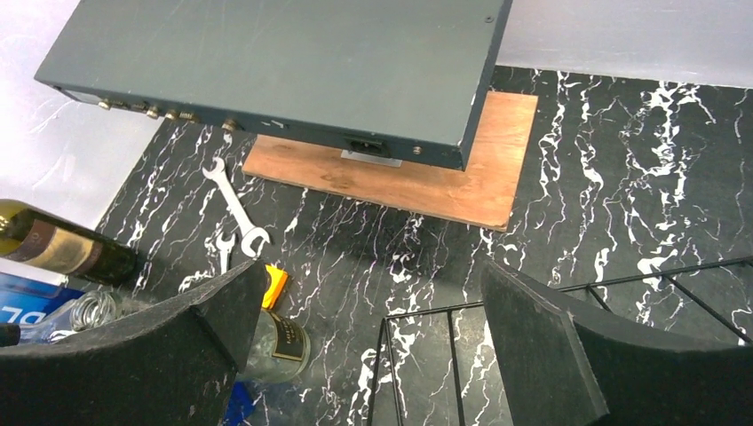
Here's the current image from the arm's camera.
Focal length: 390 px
[request] Would the gripper still be short of the grey box at pixel (349, 74) after advancing 10 inches in the direction it points? (Y/N)
[reply] N
[request] So if I just push forward from here, do I pass within 2 inches of the grey box at pixel (349, 74)? (Y/N)
[reply] Y
